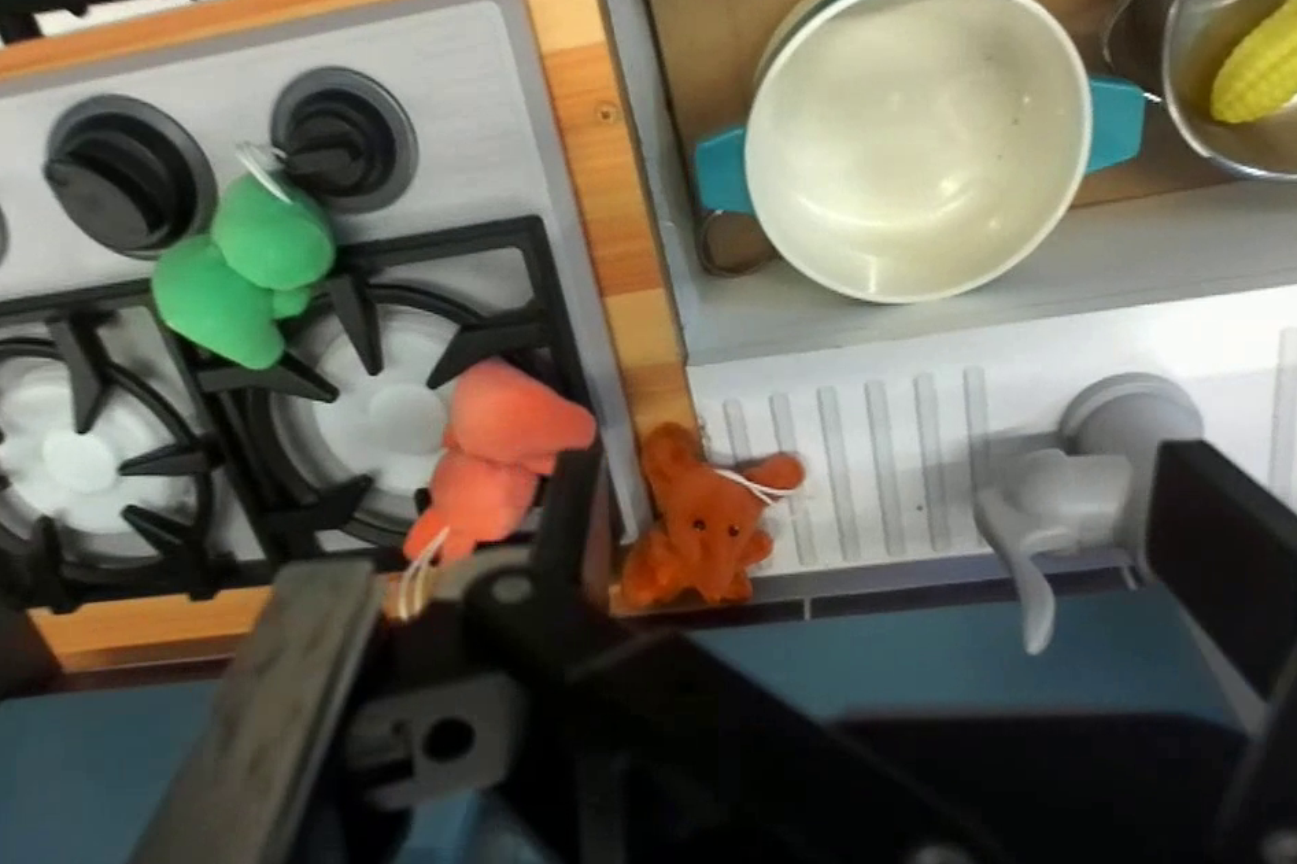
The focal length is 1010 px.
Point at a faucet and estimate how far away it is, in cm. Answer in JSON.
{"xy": [1131, 414], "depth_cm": 35.9}
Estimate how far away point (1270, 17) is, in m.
0.388
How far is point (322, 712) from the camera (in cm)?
9.0
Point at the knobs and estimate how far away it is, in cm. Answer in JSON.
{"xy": [339, 143], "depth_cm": 32.3}
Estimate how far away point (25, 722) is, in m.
0.420
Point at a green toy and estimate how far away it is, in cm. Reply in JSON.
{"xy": [239, 279], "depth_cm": 32.4}
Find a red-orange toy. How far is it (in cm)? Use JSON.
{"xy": [491, 450], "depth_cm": 33.7}
